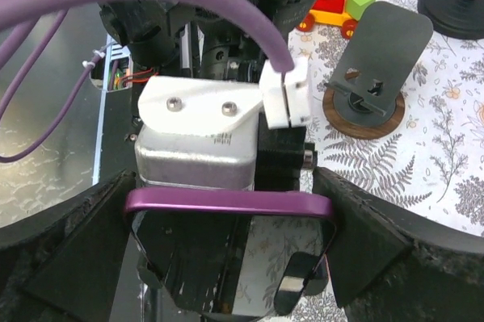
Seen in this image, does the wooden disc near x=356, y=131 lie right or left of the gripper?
right
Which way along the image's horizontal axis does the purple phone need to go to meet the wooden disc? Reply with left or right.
right
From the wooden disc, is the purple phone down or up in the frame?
down
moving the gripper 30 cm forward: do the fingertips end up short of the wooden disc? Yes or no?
no
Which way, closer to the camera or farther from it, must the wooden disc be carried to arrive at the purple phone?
closer
